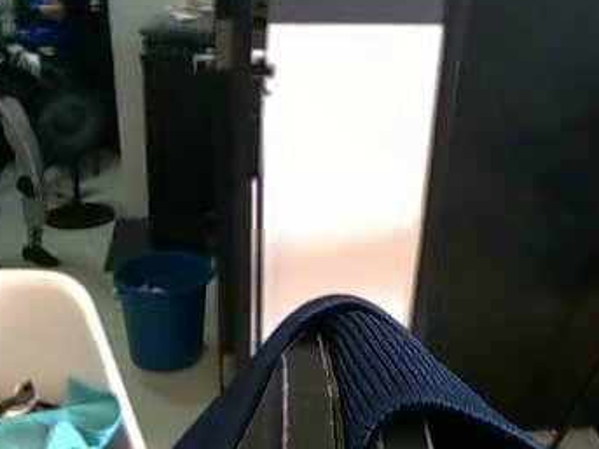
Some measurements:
(1) Estimate how far from the lens the navy fabric at (423, 379) is. Report lengths in m.
Solution: 0.08
(2) Please compare the spot at (439, 124) and the spot at (477, 413) and say which is nearer to the camera.
Solution: spot at (477, 413)
(3) Give the 3D distance separating the spot at (257, 198) and the navy fabric at (423, 379). Report lengths in m.
Solution: 1.25
(4) Tell me how far it is between the spot at (259, 187) and the spot at (454, 14). Report lengths in m.
Solution: 0.46
(5) Estimate the distance between the camera and the spot at (454, 14). Report lengths in m.
Solution: 1.25
(6) From the camera, how far is the spot at (259, 187)? Report lengths in m.
Solution: 1.32
(7) Is the spot at (264, 180) less than 3m from the camera?
Solution: yep
(8) What depth would a depth sensor at the camera report for the spot at (257, 198)? Report lengths in m.
Solution: 1.33
